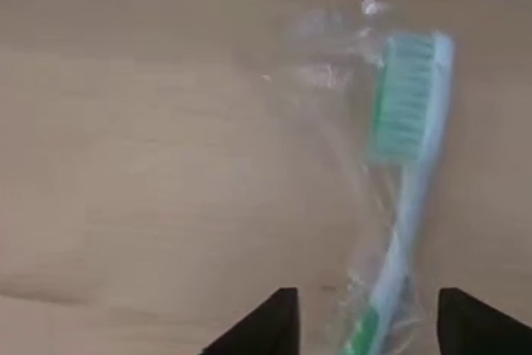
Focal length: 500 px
- Compute the lateral displacement of the packaged toothbrush seen at x=363, y=74 from the center of the fingertips. Give it in metres.
- Probably 0.002 m to the left.
- is it lined up with the green-bristled toothbrush seen at x=417, y=69 within 0.03 m or not
(Y/N)
- N
- From the end effector's own viewpoint, up or down to point at the packaged toothbrush seen at x=363, y=74?
- I'd say up.
- After going 0.08 m forward, am I still short of the green-bristled toothbrush seen at x=417, y=69? (Y/N)
- N
- How much reach is still needed along the approach axis to get level with the packaged toothbrush seen at x=363, y=74? Give it in metres.
- 0.033 m or so.
